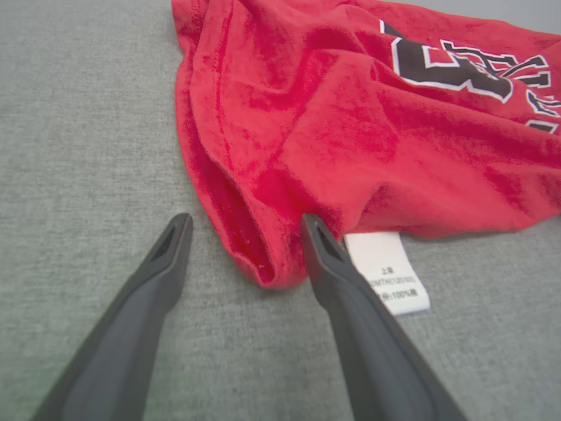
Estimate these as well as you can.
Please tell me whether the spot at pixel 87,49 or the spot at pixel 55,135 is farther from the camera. the spot at pixel 87,49
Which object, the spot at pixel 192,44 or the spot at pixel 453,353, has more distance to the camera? the spot at pixel 192,44
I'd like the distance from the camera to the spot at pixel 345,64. about 6.0 inches
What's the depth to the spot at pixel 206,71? about 5.8 inches
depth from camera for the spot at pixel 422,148 about 6.2 inches
